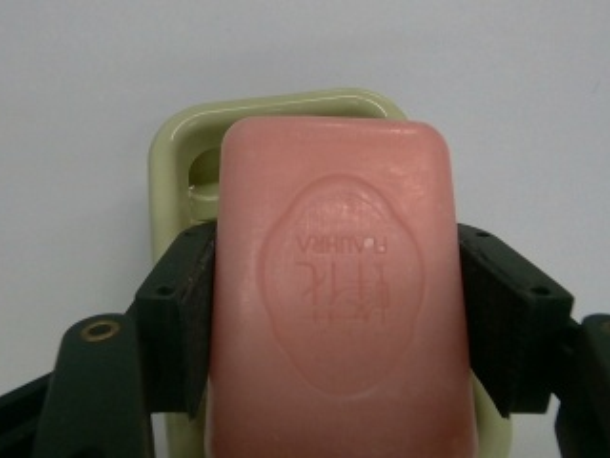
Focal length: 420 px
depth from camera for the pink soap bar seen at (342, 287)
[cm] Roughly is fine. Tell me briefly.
The pink soap bar seen at (342, 287) sits about 8 centimetres away.
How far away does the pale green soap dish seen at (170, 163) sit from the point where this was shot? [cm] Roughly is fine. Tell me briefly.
Its depth is about 12 centimetres.
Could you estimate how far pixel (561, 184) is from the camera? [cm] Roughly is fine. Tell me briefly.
I'd say 17 centimetres.
